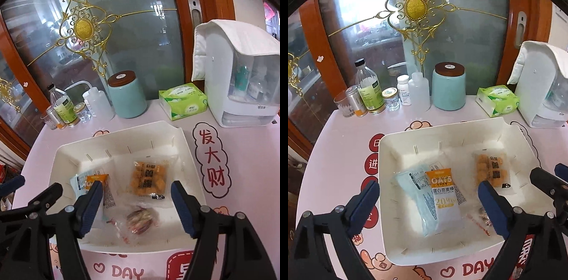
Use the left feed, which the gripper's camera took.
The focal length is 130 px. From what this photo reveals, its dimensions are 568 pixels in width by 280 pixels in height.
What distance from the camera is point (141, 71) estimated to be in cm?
43.5

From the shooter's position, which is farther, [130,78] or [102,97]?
[102,97]

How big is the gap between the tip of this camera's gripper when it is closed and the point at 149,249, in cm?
12.7

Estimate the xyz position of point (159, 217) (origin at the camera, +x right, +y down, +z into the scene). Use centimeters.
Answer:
(4.1, 15.8, 23.3)

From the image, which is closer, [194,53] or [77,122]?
[194,53]

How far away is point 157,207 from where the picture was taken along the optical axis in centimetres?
23.3

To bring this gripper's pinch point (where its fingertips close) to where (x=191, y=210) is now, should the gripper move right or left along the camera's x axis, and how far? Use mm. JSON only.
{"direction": "right", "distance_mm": 37}

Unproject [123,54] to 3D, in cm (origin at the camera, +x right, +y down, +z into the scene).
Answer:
(-5.5, -29.6, 37.9)

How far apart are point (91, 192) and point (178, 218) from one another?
0.701 feet

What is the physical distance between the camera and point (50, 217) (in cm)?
6.0

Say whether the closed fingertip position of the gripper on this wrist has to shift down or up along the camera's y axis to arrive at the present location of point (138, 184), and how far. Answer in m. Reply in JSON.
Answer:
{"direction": "down", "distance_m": 0.044}

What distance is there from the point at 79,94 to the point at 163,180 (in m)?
0.474

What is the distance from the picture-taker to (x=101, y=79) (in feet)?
1.490

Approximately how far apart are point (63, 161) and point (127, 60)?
1.259 feet

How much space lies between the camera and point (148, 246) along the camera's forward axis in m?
0.173

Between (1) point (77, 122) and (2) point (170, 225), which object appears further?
(1) point (77, 122)

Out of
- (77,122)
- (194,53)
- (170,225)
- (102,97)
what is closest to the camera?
(170,225)

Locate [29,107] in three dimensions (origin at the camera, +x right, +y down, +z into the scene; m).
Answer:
(-1.228, -0.396, 1.060)

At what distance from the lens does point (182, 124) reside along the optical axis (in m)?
0.382

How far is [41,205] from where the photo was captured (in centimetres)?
8.9

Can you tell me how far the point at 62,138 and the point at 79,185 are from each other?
0.930 feet

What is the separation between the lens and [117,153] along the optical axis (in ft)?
1.135

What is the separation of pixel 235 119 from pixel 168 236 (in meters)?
0.350

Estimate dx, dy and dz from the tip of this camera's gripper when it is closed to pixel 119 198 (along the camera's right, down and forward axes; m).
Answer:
(-0.041, 0.079, 0.134)

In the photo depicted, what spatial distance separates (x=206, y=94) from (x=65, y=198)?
507 millimetres

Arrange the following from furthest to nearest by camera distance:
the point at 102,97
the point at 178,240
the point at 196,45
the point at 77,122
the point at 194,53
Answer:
the point at 77,122 → the point at 102,97 → the point at 194,53 → the point at 196,45 → the point at 178,240

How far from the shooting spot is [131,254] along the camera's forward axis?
19.7 centimetres
